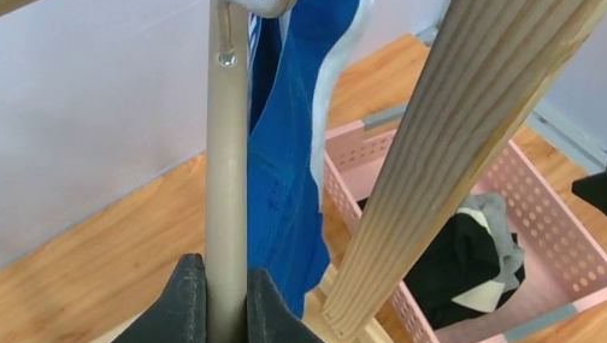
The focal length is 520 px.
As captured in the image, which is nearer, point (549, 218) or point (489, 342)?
point (489, 342)

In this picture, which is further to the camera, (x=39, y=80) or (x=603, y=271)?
(x=603, y=271)

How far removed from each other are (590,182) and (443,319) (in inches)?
8.70

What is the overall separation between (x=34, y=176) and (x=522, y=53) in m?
0.51

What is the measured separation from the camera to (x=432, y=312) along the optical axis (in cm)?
56.8

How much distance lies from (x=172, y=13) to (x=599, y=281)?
0.52 metres

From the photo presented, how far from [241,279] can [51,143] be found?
484 millimetres

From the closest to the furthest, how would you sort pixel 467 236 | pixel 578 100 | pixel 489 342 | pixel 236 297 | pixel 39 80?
pixel 236 297 → pixel 39 80 → pixel 489 342 → pixel 467 236 → pixel 578 100

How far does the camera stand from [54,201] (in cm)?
58.6

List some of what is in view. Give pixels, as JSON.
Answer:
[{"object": "blue underwear", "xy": [298, 120]}]

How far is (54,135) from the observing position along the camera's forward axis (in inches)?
20.56

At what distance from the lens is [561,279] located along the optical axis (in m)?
0.62

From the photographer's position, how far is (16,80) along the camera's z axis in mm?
451

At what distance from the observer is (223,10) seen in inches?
5.18

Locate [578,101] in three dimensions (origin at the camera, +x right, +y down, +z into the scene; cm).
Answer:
(38.8, -9.7, 80.2)

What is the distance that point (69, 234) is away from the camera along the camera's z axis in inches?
25.00

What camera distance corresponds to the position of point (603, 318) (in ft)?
2.01

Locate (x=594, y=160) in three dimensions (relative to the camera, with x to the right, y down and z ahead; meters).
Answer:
(0.397, -0.013, 0.773)
